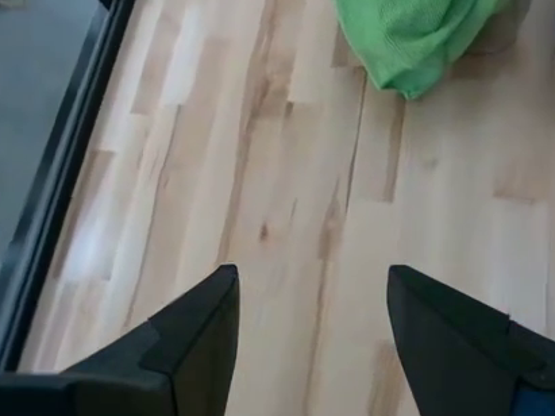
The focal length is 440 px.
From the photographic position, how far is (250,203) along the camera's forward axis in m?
0.47

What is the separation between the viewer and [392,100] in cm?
45.6

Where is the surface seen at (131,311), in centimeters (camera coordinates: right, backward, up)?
(-16.2, -48.3, -11.4)

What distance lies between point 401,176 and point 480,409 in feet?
1.24

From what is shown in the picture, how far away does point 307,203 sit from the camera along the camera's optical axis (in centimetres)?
45.3

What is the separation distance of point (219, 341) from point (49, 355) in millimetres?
511

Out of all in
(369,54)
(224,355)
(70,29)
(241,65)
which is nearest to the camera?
(224,355)

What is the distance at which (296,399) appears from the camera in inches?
15.68

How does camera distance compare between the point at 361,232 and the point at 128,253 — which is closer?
the point at 361,232

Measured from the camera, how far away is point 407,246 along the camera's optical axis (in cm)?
40.7

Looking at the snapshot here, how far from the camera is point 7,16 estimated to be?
7.272ft

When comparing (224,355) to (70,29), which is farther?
(70,29)

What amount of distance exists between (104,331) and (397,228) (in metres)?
0.34

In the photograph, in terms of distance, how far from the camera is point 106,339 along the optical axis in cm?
48.3

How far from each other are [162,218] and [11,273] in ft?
4.93

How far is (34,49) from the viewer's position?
206.3 centimetres

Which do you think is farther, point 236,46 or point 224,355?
point 236,46

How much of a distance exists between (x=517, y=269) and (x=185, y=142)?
1.234 ft

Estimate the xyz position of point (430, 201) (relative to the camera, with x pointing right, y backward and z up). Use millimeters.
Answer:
(144, -413, 6)

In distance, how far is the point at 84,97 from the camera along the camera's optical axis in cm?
58.5

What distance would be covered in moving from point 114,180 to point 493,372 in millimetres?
542

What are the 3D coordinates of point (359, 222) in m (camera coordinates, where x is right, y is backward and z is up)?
(0.080, -0.429, -0.014)

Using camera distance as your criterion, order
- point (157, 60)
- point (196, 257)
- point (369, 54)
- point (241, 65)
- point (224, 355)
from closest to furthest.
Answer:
point (224, 355) → point (369, 54) → point (196, 257) → point (241, 65) → point (157, 60)
